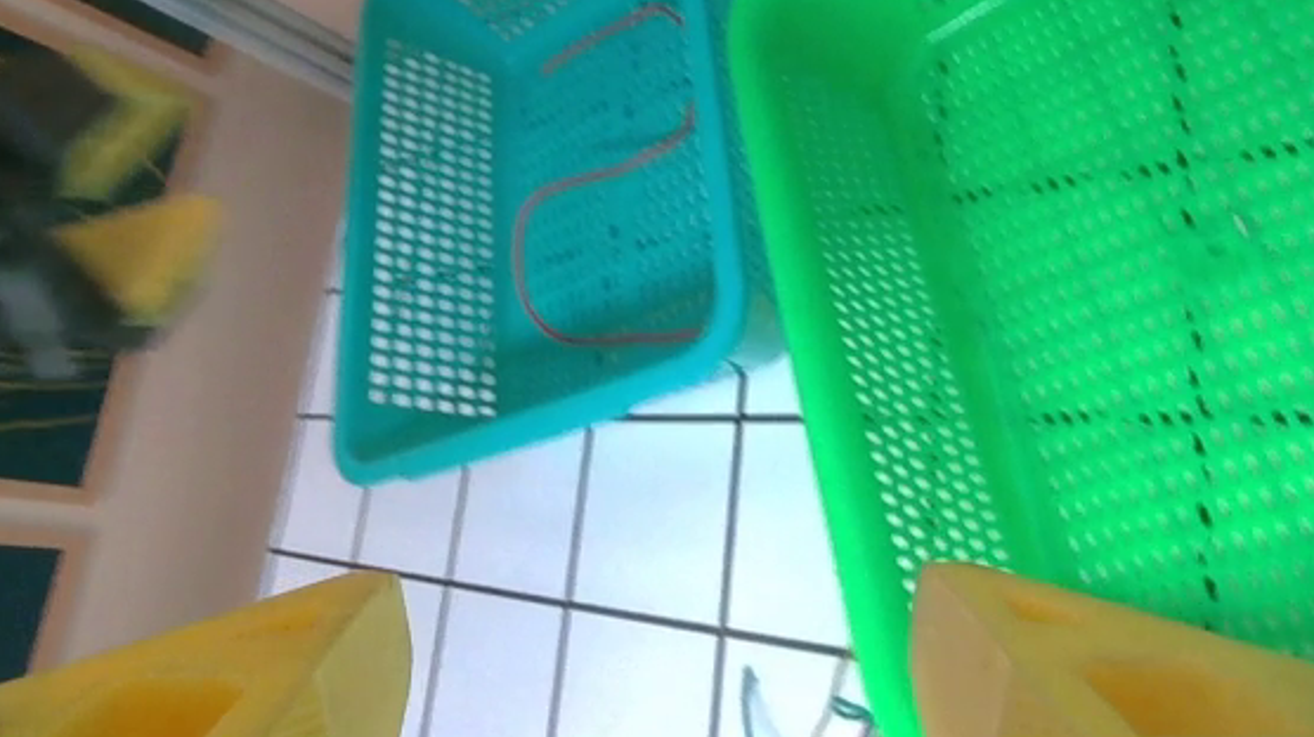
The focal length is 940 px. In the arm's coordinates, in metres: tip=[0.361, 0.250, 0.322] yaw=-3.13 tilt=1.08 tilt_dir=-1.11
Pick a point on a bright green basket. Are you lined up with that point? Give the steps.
Bright green basket: at (1067, 38)
Where the gripper would land if lowered straight down: (1240, 684)
Error right in the image ≈ 0.003 m
Error up in the image ≈ 0.260 m
Image right, in the arm's axes = (cos(yaw), sin(yaw)) = (cos(-3.13), sin(-3.13)) = (-1.000, -0.012)
Image up, in the arm's axes = (-sin(yaw), cos(yaw)) = (0.012, -1.000)
Move = error right · image right + error up · image up = 0.003 · (-1.000, -0.012) + 0.260 · (0.012, -1.000) = (0.000, -0.260) m
New position = tip + move = (0.361, 0.250) + (0.000, -0.260) = (0.361, -0.010) m
Distance to move = √(0.000² + (-0.260)²) = 0.260 m
Lined up (within 0.02 m)? 0.260 ≥ 0.02, so no
